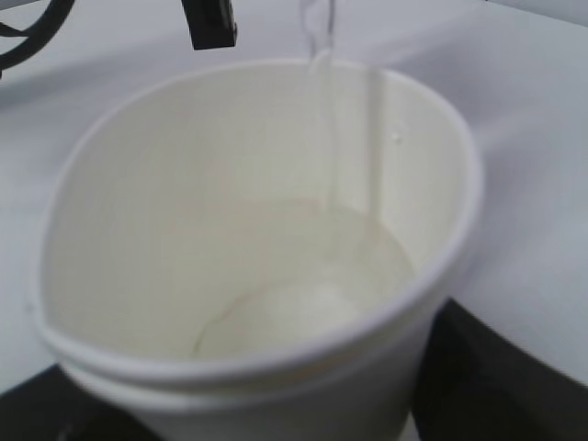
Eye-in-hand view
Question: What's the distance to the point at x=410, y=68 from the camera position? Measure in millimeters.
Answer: 328

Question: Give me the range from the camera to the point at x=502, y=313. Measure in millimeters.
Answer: 163

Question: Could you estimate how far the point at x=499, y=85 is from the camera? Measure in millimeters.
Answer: 293

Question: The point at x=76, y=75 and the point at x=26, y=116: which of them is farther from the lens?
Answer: point at x=76, y=75

